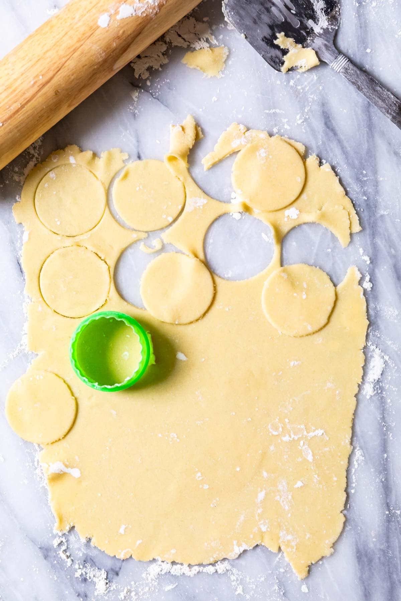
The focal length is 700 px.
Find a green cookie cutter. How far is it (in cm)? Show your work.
Location: (98, 359)
Endpoints: (70, 350), (152, 351)
Apparent size = sqrt((152 - 70)^2 + (351 - 350)^2) = 82 px
Physical size: about 6.6 cm
Distance from the camera = focal length * physical size / apparent size = 700 * 6.6 / 82 = 56.3 cm
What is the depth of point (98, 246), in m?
0.58
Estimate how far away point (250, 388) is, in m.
0.57
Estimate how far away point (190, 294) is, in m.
0.57
